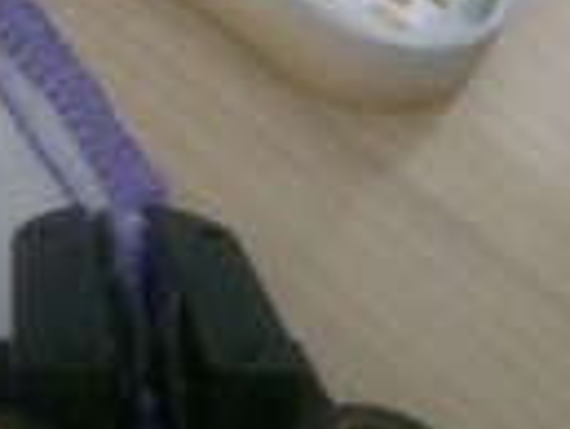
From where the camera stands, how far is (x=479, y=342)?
0.245 metres

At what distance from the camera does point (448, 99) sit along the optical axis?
288mm

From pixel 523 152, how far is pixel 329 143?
0.053 metres

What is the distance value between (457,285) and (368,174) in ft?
0.120

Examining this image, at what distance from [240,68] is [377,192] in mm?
52

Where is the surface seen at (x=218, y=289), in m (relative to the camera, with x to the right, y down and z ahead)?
(-0.006, 0.007, 0.089)

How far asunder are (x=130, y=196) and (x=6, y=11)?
0.035 metres

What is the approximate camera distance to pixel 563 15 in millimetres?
324

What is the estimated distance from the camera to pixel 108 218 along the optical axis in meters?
0.109

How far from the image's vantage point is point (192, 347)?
0.083 meters

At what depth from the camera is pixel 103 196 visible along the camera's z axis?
122mm

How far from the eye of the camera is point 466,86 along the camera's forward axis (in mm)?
290

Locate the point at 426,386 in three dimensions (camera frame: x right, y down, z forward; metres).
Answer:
(0.030, 0.039, 0.234)

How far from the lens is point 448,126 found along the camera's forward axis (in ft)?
0.933

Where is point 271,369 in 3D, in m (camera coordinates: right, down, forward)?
(-0.001, 0.012, 0.077)

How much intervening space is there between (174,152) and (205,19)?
5.1 cm

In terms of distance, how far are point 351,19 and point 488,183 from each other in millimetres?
57

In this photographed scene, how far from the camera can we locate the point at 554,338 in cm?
25.1
